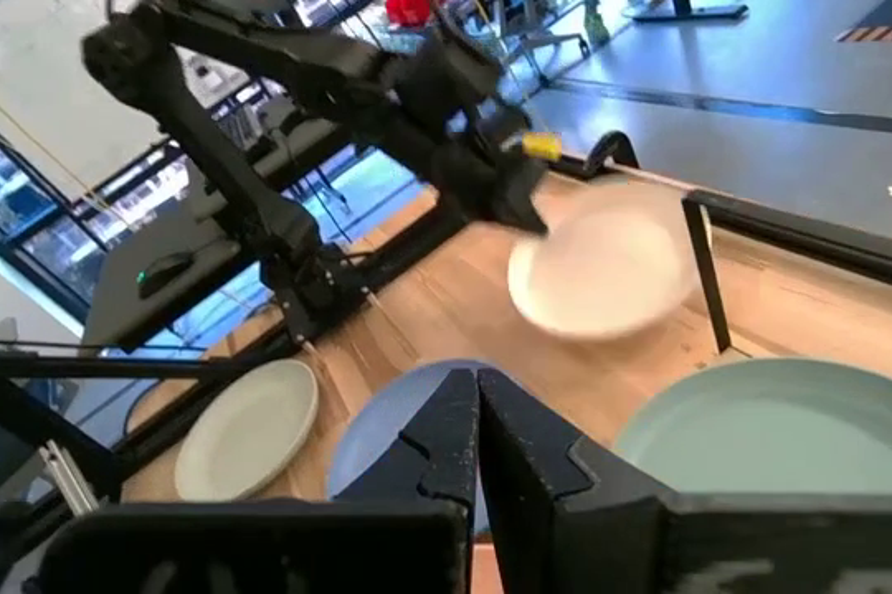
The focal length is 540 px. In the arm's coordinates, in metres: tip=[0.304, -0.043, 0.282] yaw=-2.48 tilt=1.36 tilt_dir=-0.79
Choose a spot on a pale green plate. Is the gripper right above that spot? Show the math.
Pale green plate: at (770, 426)
Spot straight below the gripper: below the picture
Error right in the picture ≈ 0.092 m
Error up in the picture ≈ 0.141 m
Picture right, in the arm's axes = (cos(yaw), sin(yaw)) = (cos(-2.48), sin(-2.48)) = (-0.789, -0.614)
Picture up, in the arm's axes = (-sin(yaw), cos(yaw)) = (0.614, -0.789)
Move = error right × picture right + error up × picture up = 0.092 × (-0.789, -0.614) + 0.141 × (0.614, -0.789) = (0.014, -0.168) m
Goal = tip + move = (0.304, -0.043) + (0.014, -0.168) = (0.318, -0.211) m
Length of the move = √(0.014² + (-0.168)²) = 0.169 m
Lined up (within 0.02 m)? 0.169 ≥ 0.02, so no
